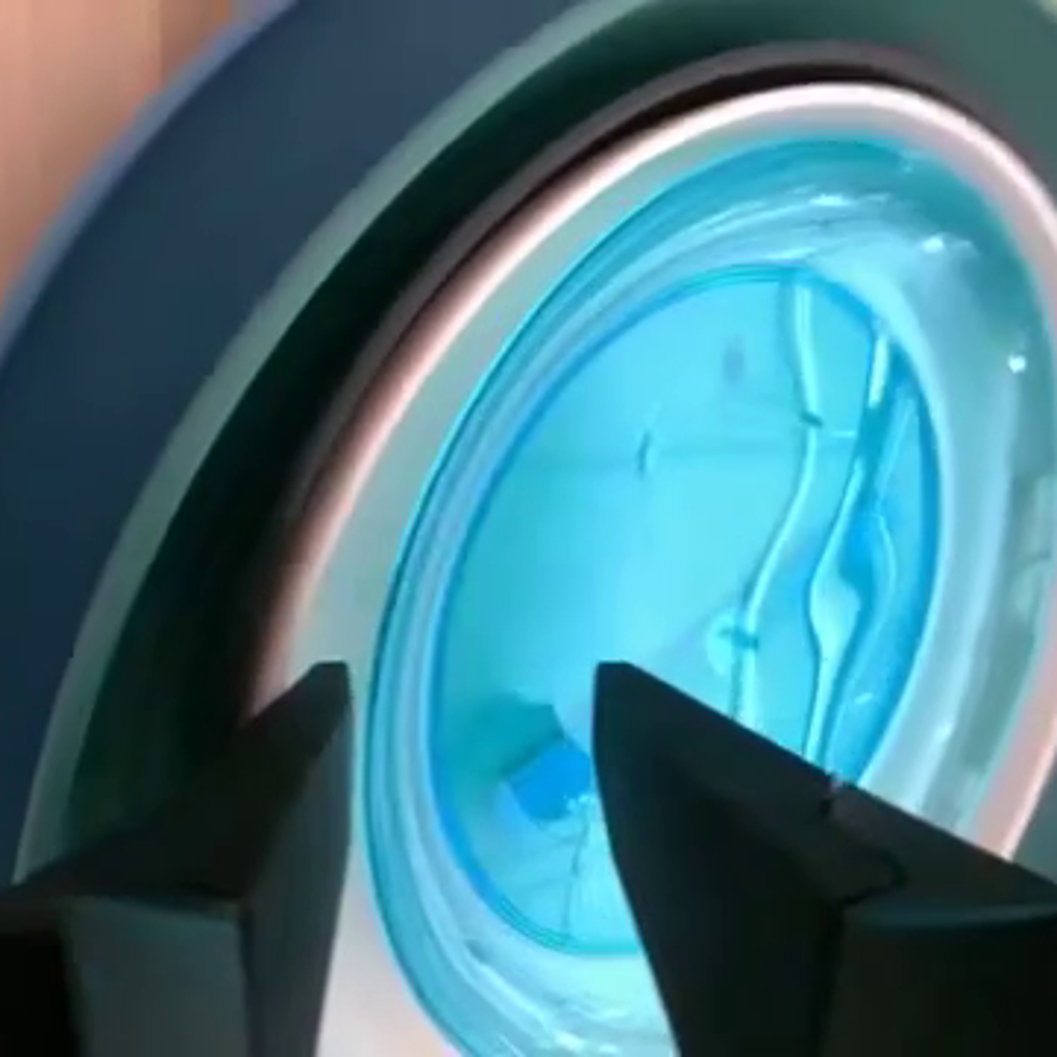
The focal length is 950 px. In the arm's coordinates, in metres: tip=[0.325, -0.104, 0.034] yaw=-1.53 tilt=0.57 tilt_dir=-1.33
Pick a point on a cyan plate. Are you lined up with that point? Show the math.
Cyan plate: at (753, 503)
Where the gripper would land: (427, 660)
Offset right in the picture ≈ 0.069 m
Offset up in the picture ≈ 0.011 m
Picture right, in the arm's axes = (cos(yaw), sin(yaw)) = (cos(-1.53), sin(-1.53)) = (0.041, -0.999)
Picture up, in the arm's axes = (-sin(yaw), cos(yaw)) = (0.999, 0.041)
Move = offset right × picture right + offset up × picture up = 0.069 × (0.041, -0.999) + 0.011 × (0.999, 0.041) = (0.014, -0.068) m
Goal = tip + move = (0.325, -0.104) + (0.014, -0.068) = (0.339, -0.172) m
Length of the move = √(0.014² + (-0.068)²) = 0.069 m
Lined up (within 0.02 m)? 0.069 ≥ 0.02, so no
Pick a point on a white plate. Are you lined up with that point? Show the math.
White plate: at (380, 482)
Where the gripper would land: (427, 660)
Offset right in the picture ≈ -0.012 m
Offset up in the picture ≈ 0.026 m
Picture right, in the arm's axes = (cos(yaw), sin(yaw)) = (cos(-1.53), sin(-1.53)) = (0.041, -0.999)
Picture up, in the arm's axes = (-sin(yaw), cos(yaw)) = (0.999, 0.041)
Move = offset right × picture right + offset up × picture up = -0.012 × (0.041, -0.999) + 0.026 × (0.999, 0.041) = (0.025, 0.013) m
Goal = tip + move = (0.325, -0.104) + (0.025, 0.013) = (0.350, -0.091) m
Length of the move = √(0.025² + 0.013²) = 0.028 m
Lined up (within 0.02 m)? 0.028 ≥ 0.02, so no
